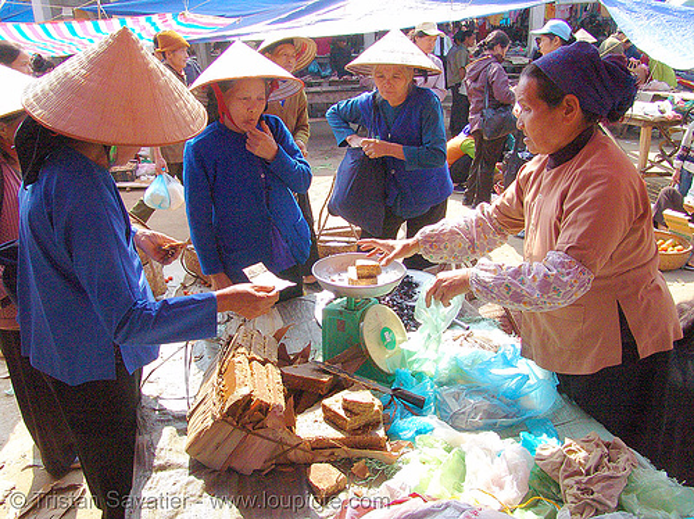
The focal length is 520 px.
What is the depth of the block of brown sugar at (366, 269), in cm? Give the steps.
Edges: (355, 269), (381, 269)
Actual span ~ 12.3 cm
Span in the image = 381 - 355 = 26 px
Distance from the camera = focal length * actual span / span in the image = 520 * 12.3 / 26 = 246.0 cm
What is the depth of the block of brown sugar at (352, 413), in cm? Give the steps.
Edges: (322, 410), (382, 410)
Actual span ~ 25.1 cm
Span in the image = 382 - 322 = 60 px
Distance from the camera = focal length * actual span / span in the image = 520 * 25.1 / 60 = 217.5 cm
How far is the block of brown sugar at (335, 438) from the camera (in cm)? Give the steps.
Edges: (295, 427), (384, 429)
Actual span ~ 36.4 cm
Span in the image = sqrt((384 - 295)**2 + (429 - 427)**2) = 89 px
Distance from the camera = focal length * actual span / span in the image = 520 * 36.4 / 89 = 212.7 cm
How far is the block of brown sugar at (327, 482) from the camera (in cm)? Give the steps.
Edges: (307, 480), (347, 480)
Actual span ~ 15.7 cm
Span in the image = 347 - 307 = 40 px
Distance from the camera = focal length * actual span / span in the image = 520 * 15.7 / 40 = 204.1 cm
